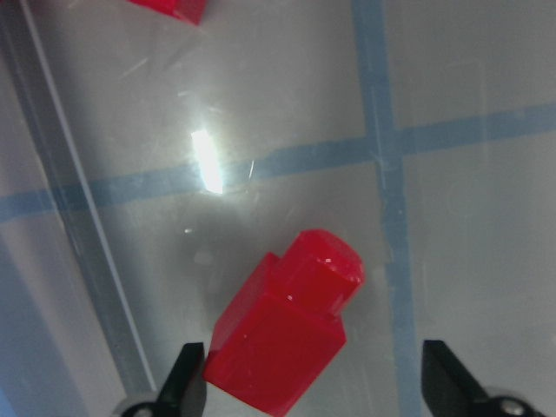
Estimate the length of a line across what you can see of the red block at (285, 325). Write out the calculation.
Actual size ≈ 6.3 cm
Opposite edges: (234, 397), (345, 242)
Apparent size = √((345 − 234)² + (397 − 242)²) = 191 px
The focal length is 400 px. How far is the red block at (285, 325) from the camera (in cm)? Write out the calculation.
Distance from the camera = focal length × actual size ÷ apparent size = 400 × 6.3 ÷ 191 = 13.2 cm
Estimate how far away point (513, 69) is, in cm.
13.4
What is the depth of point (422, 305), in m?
0.16
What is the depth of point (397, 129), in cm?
14.0
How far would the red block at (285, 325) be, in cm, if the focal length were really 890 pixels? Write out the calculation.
Distance from the camera = focal length × actual size ÷ apparent size = 890 × 6.3 ÷ 191 = 29.4 cm
